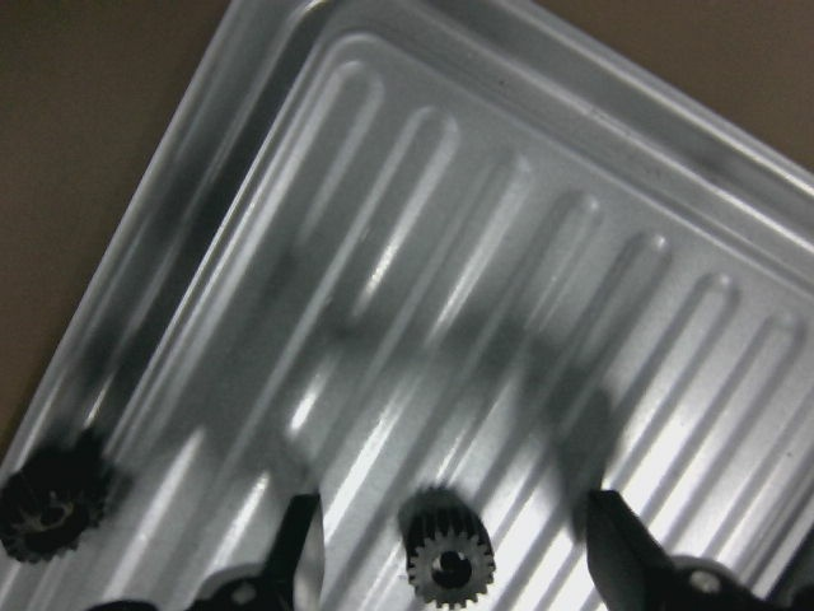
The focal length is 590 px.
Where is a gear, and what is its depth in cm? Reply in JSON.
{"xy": [450, 556], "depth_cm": 14.5}
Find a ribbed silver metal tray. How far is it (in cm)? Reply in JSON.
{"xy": [499, 274], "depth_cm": 14.5}
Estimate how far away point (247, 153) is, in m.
0.139
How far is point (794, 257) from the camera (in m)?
0.146
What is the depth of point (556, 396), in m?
0.149
